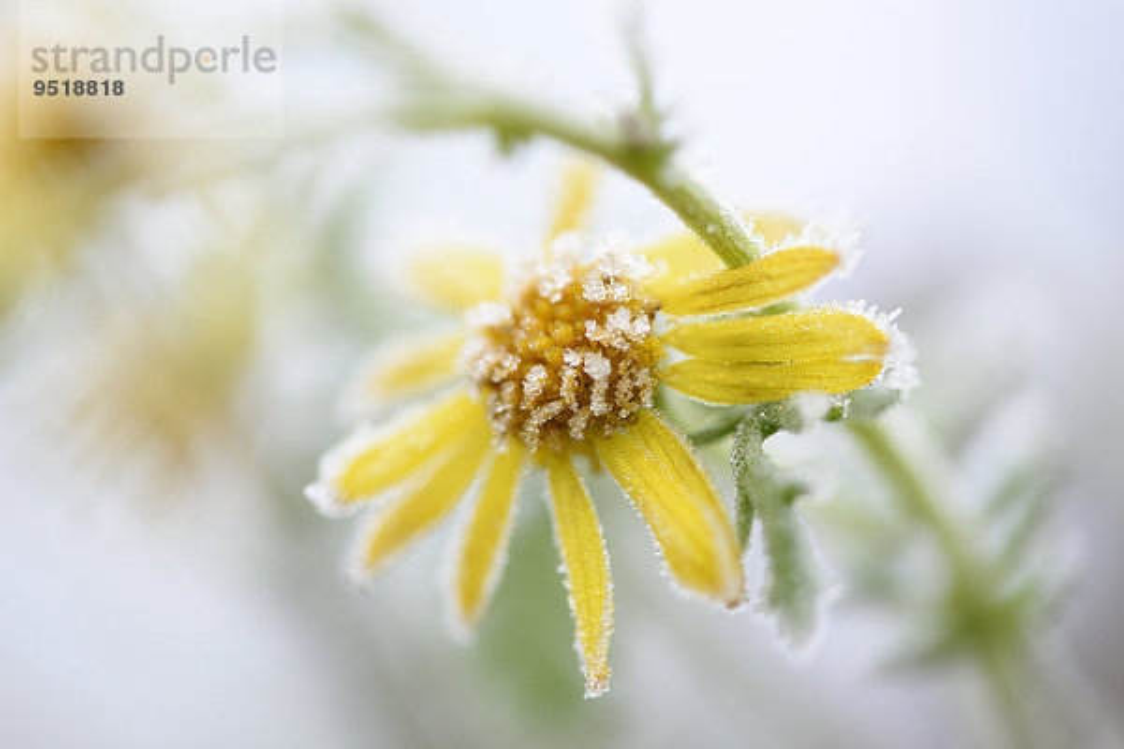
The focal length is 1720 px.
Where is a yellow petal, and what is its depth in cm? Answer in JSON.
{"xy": [583, 570], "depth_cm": 6.6}
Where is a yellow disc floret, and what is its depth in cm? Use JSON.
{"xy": [566, 352], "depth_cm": 6.7}
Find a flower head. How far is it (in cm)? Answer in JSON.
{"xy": [591, 405], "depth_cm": 6.6}
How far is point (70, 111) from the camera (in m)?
0.088
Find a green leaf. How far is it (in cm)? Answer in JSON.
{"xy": [776, 519], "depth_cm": 6.2}
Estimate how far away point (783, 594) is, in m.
0.063
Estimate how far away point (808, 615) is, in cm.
6.2
